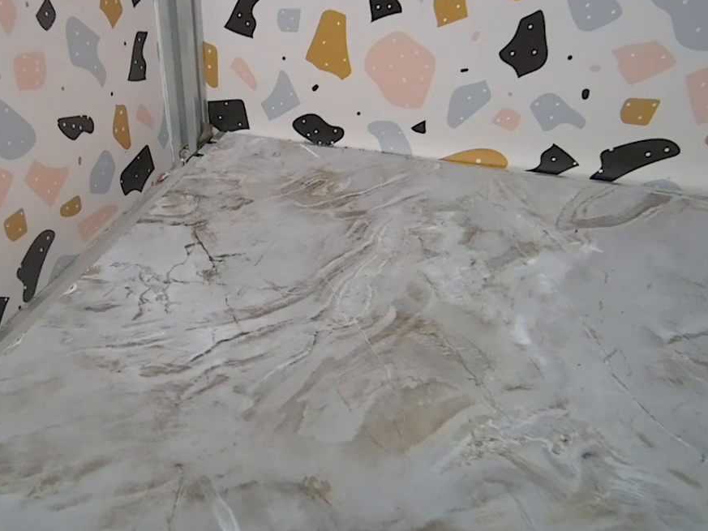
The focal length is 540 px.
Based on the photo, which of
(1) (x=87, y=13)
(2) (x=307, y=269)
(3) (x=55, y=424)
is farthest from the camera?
(1) (x=87, y=13)

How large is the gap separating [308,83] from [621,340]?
1.064 ft

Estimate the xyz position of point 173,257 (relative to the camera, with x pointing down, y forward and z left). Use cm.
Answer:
(-0.5, 35.5, 12.2)

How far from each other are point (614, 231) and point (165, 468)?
32.4cm

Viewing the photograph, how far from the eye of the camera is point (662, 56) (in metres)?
0.470

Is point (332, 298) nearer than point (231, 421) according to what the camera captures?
No

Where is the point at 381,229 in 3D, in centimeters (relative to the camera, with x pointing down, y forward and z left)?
(-2.3, 40.3, -1.4)

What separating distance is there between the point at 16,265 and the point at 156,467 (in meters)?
0.221

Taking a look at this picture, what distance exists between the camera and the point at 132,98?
0.467m

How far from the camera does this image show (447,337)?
322 millimetres

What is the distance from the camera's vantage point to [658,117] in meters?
0.491

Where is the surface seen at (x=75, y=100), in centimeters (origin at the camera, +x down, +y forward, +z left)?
(-12.3, 39.3, 21.8)

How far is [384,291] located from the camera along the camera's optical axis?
1.139 ft

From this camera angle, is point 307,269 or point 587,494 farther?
point 307,269

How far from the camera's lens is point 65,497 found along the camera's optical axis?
0.212 meters

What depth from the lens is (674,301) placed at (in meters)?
0.365

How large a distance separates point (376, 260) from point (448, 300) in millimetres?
51

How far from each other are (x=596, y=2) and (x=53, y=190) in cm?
41.7

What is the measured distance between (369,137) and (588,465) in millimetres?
341

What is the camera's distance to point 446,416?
27.8 centimetres

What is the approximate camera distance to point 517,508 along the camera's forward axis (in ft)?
0.803

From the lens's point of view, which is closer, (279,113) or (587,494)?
(587,494)

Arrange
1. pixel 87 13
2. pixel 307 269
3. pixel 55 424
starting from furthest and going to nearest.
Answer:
pixel 87 13, pixel 307 269, pixel 55 424
